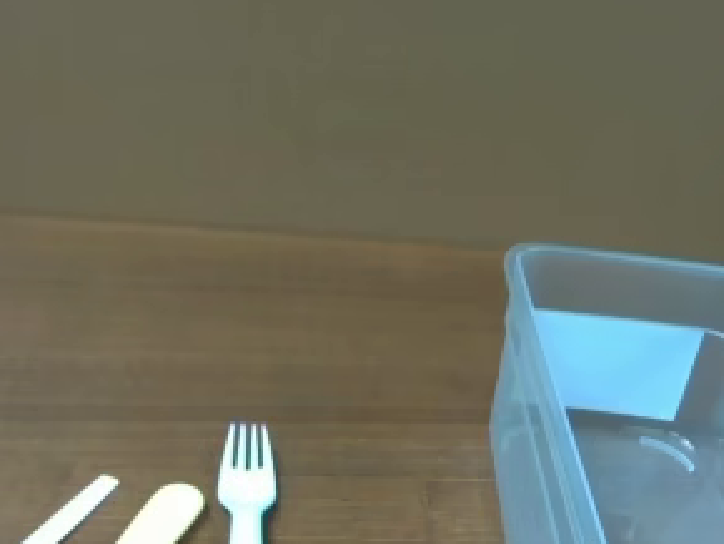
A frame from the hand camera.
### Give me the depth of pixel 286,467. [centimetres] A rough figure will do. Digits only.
38

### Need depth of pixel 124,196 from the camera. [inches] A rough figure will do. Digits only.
24

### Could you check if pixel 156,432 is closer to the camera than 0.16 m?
No

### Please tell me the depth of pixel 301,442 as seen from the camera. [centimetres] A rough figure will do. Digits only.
40

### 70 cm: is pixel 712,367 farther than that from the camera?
No

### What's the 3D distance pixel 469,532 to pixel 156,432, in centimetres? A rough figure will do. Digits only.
16

